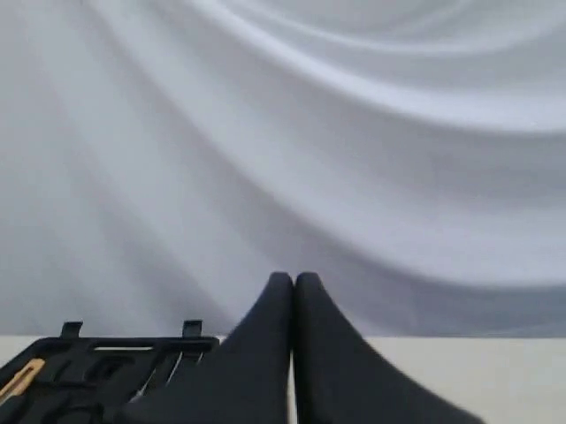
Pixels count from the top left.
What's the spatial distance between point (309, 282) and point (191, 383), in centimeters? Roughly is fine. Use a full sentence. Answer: The direct distance between point (309, 282) and point (191, 383) works out to 5 centimeters.
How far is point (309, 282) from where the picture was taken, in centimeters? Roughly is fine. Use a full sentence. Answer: Along the camera's viewing axis, point (309, 282) is 11 centimeters out.
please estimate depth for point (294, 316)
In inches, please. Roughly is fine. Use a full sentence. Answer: Point (294, 316) sits 4 inches from the camera.
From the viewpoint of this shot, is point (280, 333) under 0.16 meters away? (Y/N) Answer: Y
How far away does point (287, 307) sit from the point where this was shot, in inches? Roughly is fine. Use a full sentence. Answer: From the viewpoint of this photo, point (287, 307) is 4 inches away.
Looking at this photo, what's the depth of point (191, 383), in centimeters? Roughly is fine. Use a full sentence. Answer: Looking through the camera, point (191, 383) is about 7 centimeters away.
